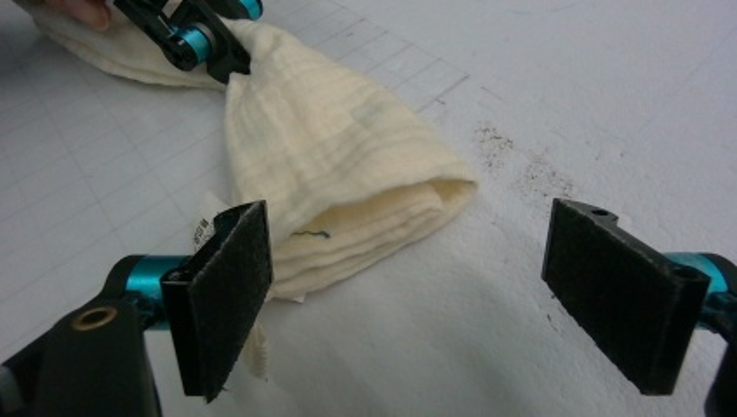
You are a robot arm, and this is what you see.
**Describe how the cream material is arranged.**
It is folded over in layers and pinched near the top by another gripper.

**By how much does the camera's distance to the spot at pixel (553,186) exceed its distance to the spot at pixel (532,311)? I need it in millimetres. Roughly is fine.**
26

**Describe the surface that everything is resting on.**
It is a white surface with faint grid lines on part of it and some dark specks.

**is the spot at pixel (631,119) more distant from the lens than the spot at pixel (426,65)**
no

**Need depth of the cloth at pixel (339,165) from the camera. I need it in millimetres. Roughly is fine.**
107

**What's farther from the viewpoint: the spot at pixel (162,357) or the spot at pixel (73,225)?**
spot at pixel (73,225)

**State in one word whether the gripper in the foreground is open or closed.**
Open

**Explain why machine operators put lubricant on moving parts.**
Lubricant reduces friction and wear between the moving parts.

